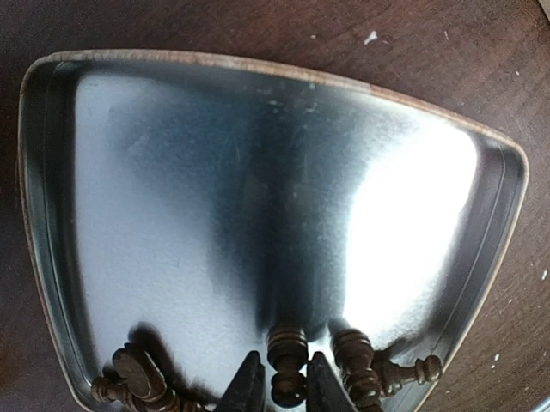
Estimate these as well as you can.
[request] Compute the depth of the tray located at [51, 215] in camera coordinates. Give it in millimeters.
[reply] approximately 87 mm
[request] depth from camera for the spot at pixel [186, 230]
Give it in millimeters.
[reply] approximately 92 mm
[request] How far is the spot at pixel [187, 58] from me, looking through this camera (millimeters)?
[reply] approximately 65 mm
[request] How far does the camera sit from the spot at pixel [422, 19] (millimeters)?
[reply] approximately 72 mm
[request] How far is the tray located at [51, 215] from the spot at pixel [194, 58] (millimeters)?
[reply] approximately 81 mm
[request] Does the spot at pixel [382, 28] fall at a range of less than 30 mm from the camera?
[reply] no
